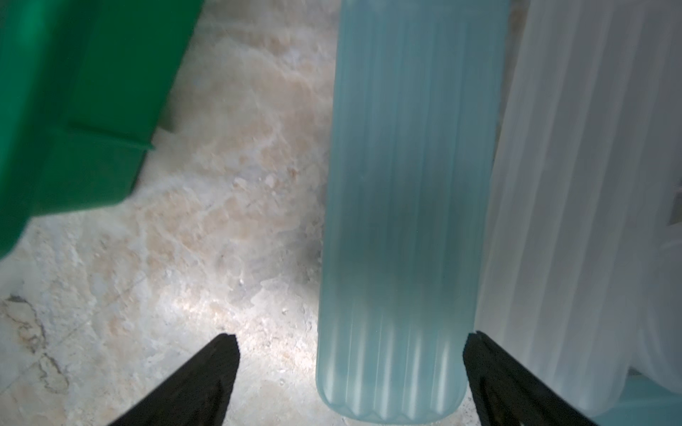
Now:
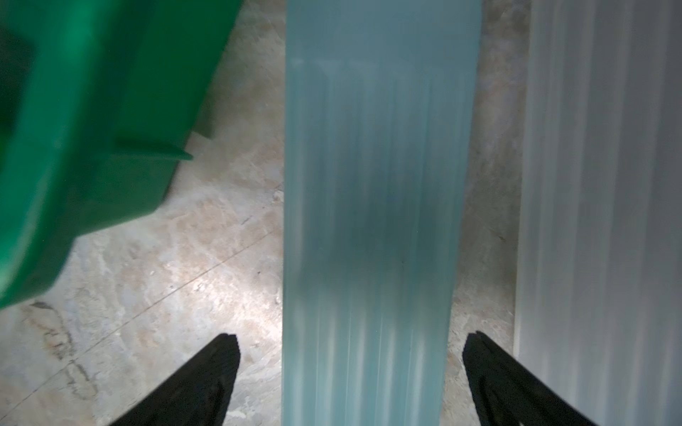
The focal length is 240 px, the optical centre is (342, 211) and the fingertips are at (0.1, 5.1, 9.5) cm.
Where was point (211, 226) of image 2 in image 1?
[176, 214]
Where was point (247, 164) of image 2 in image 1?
[208, 154]
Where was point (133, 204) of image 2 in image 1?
[100, 190]
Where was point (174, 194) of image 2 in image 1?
[142, 185]
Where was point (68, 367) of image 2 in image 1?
[40, 361]
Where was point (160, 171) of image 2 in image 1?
[122, 159]
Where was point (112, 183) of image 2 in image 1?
[76, 165]
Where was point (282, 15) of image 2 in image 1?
[235, 22]
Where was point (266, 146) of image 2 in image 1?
[224, 137]
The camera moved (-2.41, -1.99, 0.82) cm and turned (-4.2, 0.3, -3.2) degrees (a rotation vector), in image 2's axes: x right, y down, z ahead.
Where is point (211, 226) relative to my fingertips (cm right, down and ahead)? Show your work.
Match in image 1: (176, 214)
Lens distortion: small
Corrected for the turn = (176, 214) rotated by (4.2, -0.3, 3.2) degrees = (174, 187)
Shift in y = 187 - 226 = -39 px
Pixels from centre = 187 - 211 = -24 px
Depth = (focal length × move down - pixels from centre × move ahead) / shift = (240 × (-1.99) - (-24) × 0.82) / (-39) = (-477.6 - (-19.68)) / (-39) = -457.92 / (-39) = 11.7 cm
Right of the camera = (x - centre x) × depth / focal length = (211 - 342) × 11.7 / 240 = -6.4 cm
Down from the camera = (y - centre y) × depth / focal length = (226 - 211) × 11.7 / 240 = 0.7 cm
From the fingertips = (right, down, depth) - fingertips = (-6.4, 0.7, 11.7) - (0.1, 5.1, 9.5) = (-6.5, -4.4, 2.2) cm
Would the fingertips close on that exact spot? no
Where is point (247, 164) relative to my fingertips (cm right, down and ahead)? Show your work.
Match in image 1: (208, 154)
Lens distortion: small
Corrected for the turn = (208, 154) rotated by (4.2, -0.3, 3.2) degrees = (207, 127)
Shift in x = 207 - 247 = -40 px
Pixels from centre = 207 - 342 = -135 px
Depth = (focal length × move right - pixels from centre × move ahead) / shift = (240 × (-2.41) - (-135) × 0.82) / (-40) = (-578.4 - (-110.7)) / (-40) = -467.7 / (-40) = 11.7 cm
Right of the camera ≈ -4.7 cm
Down from the camera ≈ -2.1 cm
From the fingertips = (right, down, depth) - fingertips = (-4.7, -2.1, 11.7) - (0.1, 5.1, 9.5) = (-4.8, -7.2, 2.2) cm
Would the fingertips close on that exact spot? no
